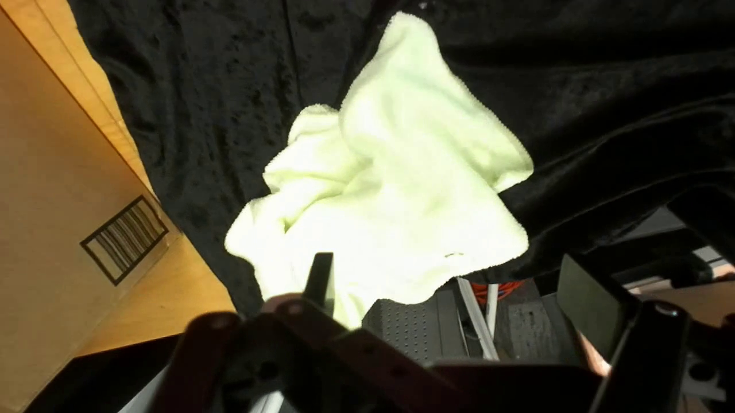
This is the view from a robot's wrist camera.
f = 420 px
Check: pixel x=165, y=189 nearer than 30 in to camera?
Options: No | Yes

Yes

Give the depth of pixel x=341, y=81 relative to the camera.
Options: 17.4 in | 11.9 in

11.9 in

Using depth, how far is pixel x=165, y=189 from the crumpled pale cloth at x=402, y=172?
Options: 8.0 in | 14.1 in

8.0 in

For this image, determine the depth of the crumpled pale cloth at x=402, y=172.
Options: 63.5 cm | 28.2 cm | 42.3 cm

28.2 cm

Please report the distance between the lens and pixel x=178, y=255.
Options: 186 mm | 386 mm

386 mm

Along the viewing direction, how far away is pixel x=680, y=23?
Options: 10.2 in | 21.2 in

10.2 in

